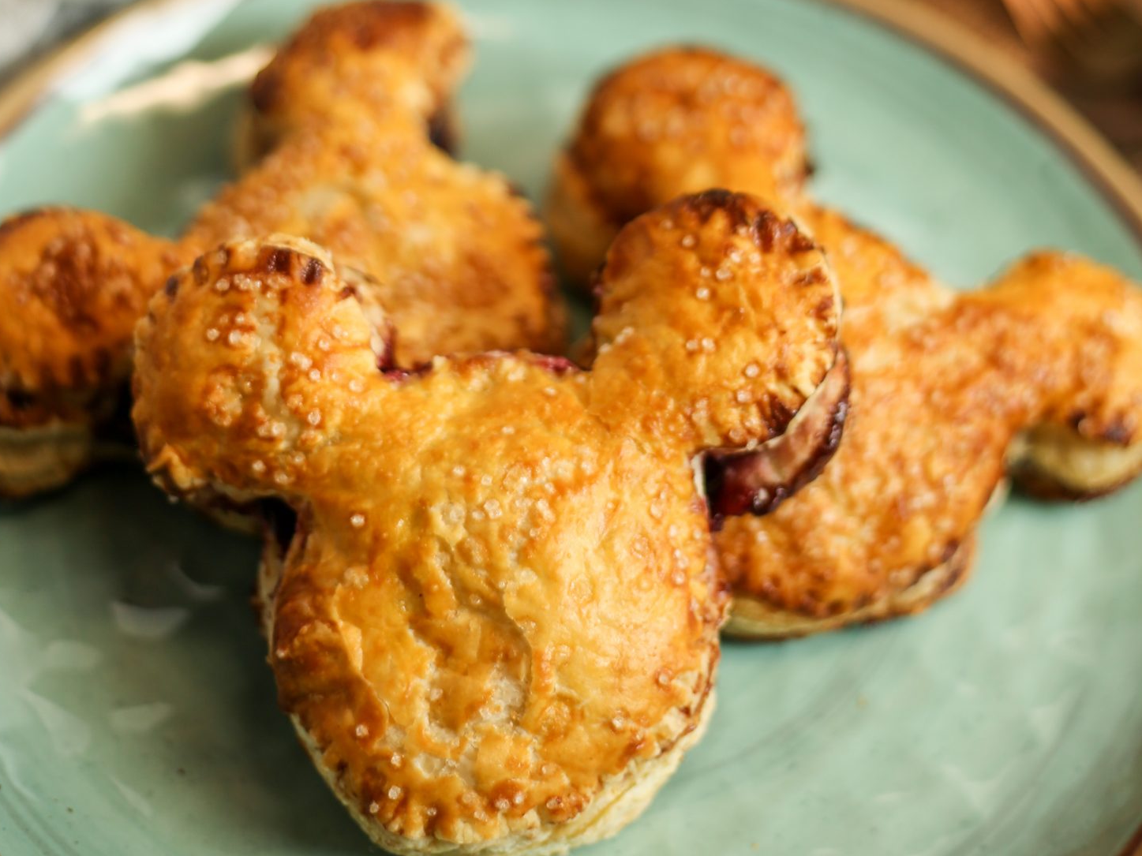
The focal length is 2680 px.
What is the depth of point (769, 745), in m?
0.46
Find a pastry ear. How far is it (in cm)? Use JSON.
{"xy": [717, 319], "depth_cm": 42.7}
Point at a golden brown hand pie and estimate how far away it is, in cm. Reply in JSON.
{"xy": [490, 514], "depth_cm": 41.3}
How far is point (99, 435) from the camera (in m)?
0.47
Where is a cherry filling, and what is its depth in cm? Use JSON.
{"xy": [781, 456], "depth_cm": 43.2}
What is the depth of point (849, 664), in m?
0.47
